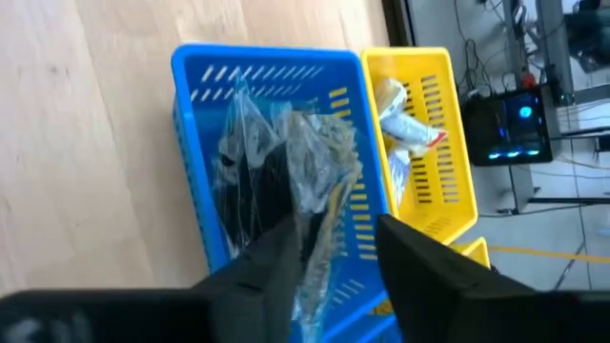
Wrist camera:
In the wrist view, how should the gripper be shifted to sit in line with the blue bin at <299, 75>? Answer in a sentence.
I'd say 1.5 cm to the left and 4.6 cm up.
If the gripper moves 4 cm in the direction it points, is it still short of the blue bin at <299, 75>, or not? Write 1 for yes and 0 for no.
1
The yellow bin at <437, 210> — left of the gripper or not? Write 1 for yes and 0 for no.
0
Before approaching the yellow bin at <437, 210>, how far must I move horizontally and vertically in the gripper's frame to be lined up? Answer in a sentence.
To center the yellow bin at <437, 210> on the tool axis, the gripper moves 11.0 cm to the right and 7.7 cm down.
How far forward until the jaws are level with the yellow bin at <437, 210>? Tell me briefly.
About 16.0 cm, forward only.
